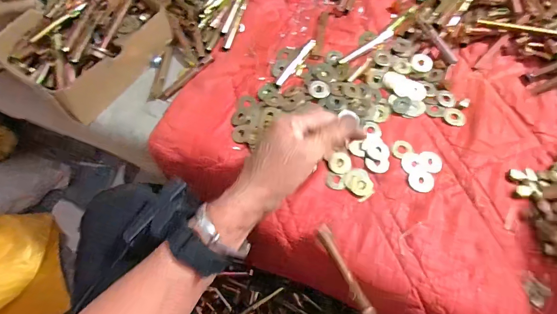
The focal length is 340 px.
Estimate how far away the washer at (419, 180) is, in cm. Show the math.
Edges: (408, 182), (434, 182)
Physical size ≈ 3.0 cm
Apparent size = 434 - 408 = 26 px
Depth = focal length * physical size / apparent size = 340 * 3.0 / 26 = 39.2 cm
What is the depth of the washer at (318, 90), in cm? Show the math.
Edges: (307, 89), (330, 89)
Physical size ≈ 2.9 cm
Apparent size = 330 - 307 = 23 px
Depth = focal length * physical size / apparent size = 340 * 2.9 / 23 = 42.9 cm
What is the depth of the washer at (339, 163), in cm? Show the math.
Edges: (327, 163), (351, 163)
Physical size ≈ 2.8 cm
Apparent size = 351 - 327 = 24 px
Depth = focal length * physical size / apparent size = 340 * 2.8 / 24 = 39.7 cm
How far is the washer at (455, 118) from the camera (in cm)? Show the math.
Edges: (442, 117), (465, 117)
Physical size ≈ 2.8 cm
Apparent size = 465 - 442 = 23 px
Depth = focal length * physical size / apparent size = 340 * 2.8 / 23 = 41.4 cm
